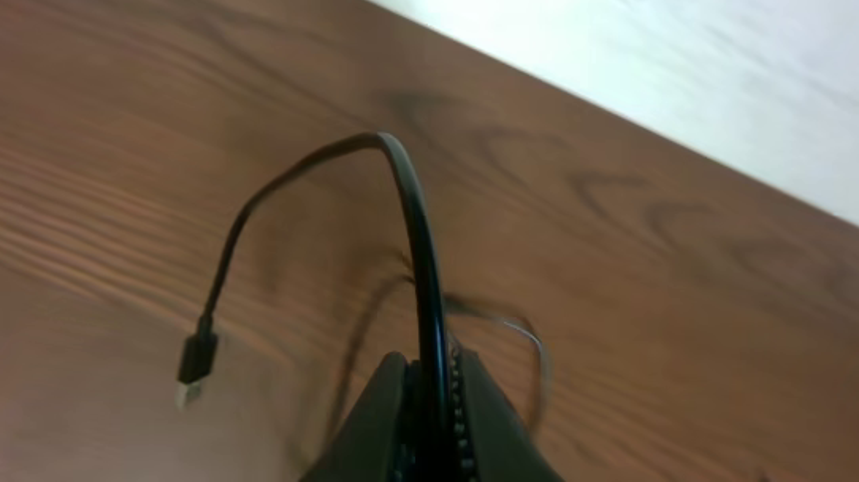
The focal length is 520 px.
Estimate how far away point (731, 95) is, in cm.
50.7
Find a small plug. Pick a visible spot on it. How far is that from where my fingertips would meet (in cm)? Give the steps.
Where the fingertips would meet: pixel (426, 379), depth ≈ 9.5 cm
Small plug: pixel (200, 344), depth ≈ 37.2 cm
Ahead = object depth − fingertip depth = 37.2 − 9.5 = 27.7 cm
Right of the fingertips ≈ -16.7 cm
Down from the fingertips ≈ 7.3 cm
Distance = √(ahead² + right² + down²) = √(27.7² + (-16.7)² + 7.3²) = 33.2 cm
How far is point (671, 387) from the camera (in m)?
0.476
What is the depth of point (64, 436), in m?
0.330
